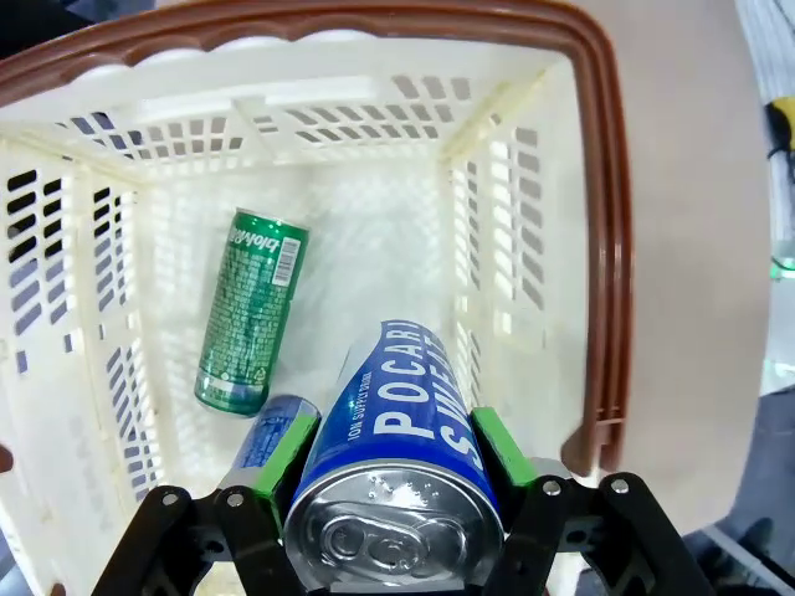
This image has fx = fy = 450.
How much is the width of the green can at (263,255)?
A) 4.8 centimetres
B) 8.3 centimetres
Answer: A) 4.8 centimetres
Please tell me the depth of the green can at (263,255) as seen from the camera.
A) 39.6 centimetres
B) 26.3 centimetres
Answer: B) 26.3 centimetres
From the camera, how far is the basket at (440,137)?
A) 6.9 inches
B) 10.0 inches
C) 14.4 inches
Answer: B) 10.0 inches
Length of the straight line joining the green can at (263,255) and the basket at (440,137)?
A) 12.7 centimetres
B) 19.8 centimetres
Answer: A) 12.7 centimetres
